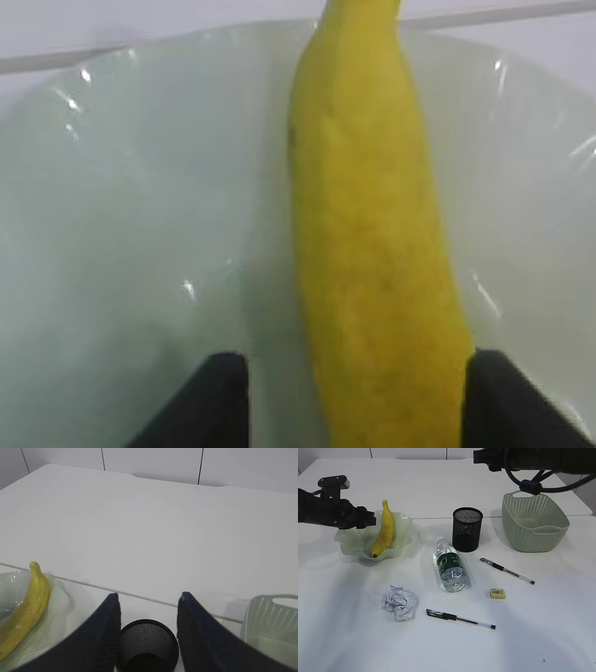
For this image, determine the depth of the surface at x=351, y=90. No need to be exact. roughly 17 centimetres
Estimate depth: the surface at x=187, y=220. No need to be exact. roughly 19 centimetres
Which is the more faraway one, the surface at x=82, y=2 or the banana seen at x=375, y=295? the surface at x=82, y=2
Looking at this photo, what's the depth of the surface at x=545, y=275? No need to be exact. roughly 21 centimetres
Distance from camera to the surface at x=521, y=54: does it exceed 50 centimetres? no
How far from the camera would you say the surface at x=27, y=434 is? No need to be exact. roughly 17 centimetres
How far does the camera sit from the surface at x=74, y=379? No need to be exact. roughly 18 centimetres
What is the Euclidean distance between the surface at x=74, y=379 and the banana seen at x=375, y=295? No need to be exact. roughly 7 centimetres
